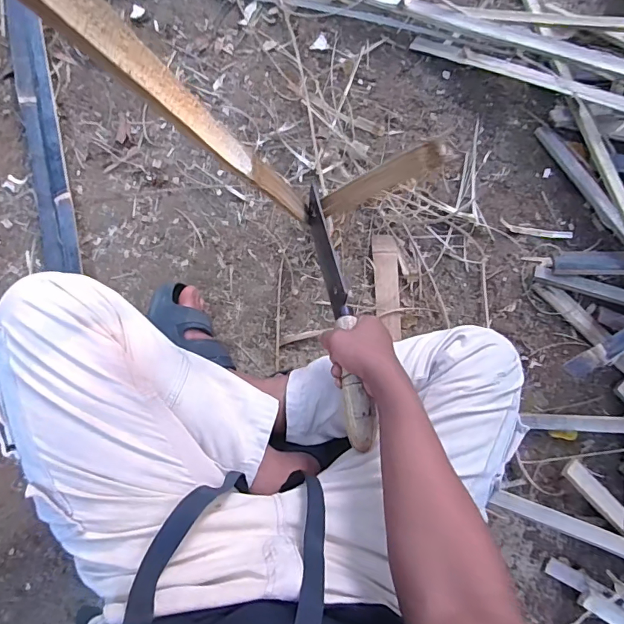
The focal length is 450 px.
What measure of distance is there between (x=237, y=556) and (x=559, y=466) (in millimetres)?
545

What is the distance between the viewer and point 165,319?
0.639 m

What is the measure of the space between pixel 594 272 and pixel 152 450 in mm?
714

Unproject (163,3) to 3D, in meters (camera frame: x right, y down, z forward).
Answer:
(-0.282, -0.586, 0.851)

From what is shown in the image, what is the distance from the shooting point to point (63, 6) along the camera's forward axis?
0.211 metres

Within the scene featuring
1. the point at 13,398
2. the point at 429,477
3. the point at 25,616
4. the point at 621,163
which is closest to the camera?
the point at 429,477

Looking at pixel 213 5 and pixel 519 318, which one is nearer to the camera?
pixel 519 318

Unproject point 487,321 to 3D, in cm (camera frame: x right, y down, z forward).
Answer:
(29.8, 1.6, 75.7)

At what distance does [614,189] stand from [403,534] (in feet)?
2.221

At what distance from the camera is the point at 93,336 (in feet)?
1.467

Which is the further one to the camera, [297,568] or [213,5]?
[213,5]

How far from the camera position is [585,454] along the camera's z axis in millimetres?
724

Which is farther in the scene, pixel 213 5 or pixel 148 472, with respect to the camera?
pixel 213 5

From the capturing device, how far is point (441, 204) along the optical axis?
2.571 ft

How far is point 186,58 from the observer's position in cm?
83.1

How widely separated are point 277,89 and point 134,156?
0.288m

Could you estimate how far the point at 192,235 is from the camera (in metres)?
0.779

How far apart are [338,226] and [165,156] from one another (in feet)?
1.091

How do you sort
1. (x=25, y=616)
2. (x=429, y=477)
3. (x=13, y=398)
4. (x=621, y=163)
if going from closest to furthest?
1. (x=429, y=477)
2. (x=13, y=398)
3. (x=25, y=616)
4. (x=621, y=163)

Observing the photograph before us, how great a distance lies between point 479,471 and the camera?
0.534 metres

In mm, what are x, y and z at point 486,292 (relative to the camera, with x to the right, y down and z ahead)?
(300, -33, 768)

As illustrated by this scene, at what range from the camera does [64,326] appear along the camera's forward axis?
0.436 metres

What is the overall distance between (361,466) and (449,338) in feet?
0.706
